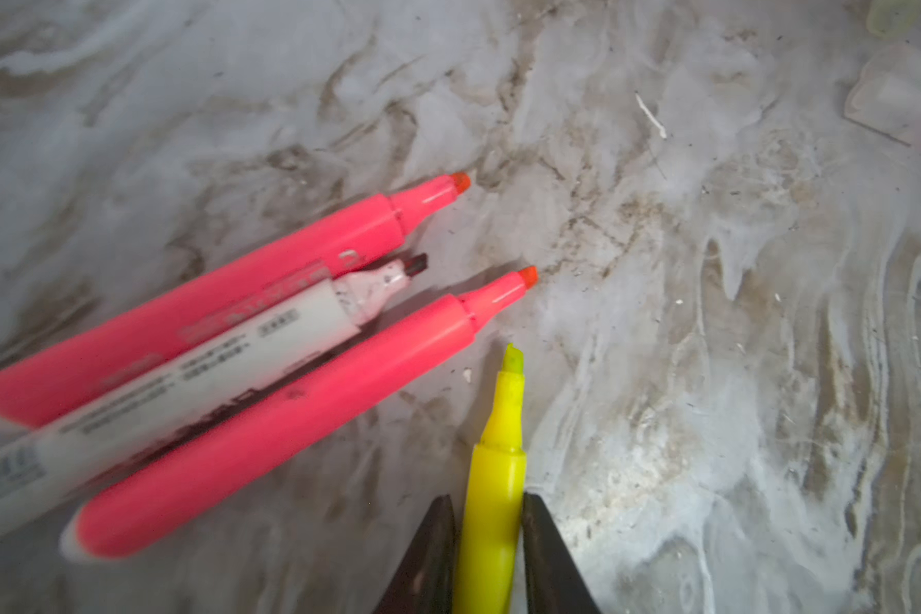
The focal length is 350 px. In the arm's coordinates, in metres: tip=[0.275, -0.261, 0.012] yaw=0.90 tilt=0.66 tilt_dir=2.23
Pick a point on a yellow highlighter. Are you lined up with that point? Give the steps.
Yellow highlighter: at (492, 509)
Spot straight below the gripper: (485, 522)
Error right in the picture ≈ 0.001 m
Error up in the picture ≈ 0.006 m
Picture right, in the arm's axes = (cos(yaw), sin(yaw)) = (cos(0.90), sin(0.90)) = (0.622, 0.783)
Picture up, in the arm's axes = (-sin(yaw), cos(yaw)) = (-0.783, 0.622)
Move = error right · picture right + error up · picture up = 0.001 · (0.622, 0.783) + 0.006 · (-0.783, 0.622) = (-0.004, 0.005) m
Target = tip + move = (0.275, -0.261) + (-0.004, 0.005) = (0.271, -0.256) m
Distance to move = √((-0.004)² + 0.005²) = 0.006 m
Lined up (within 0.02 m)? 0.006 < 0.02, so yes
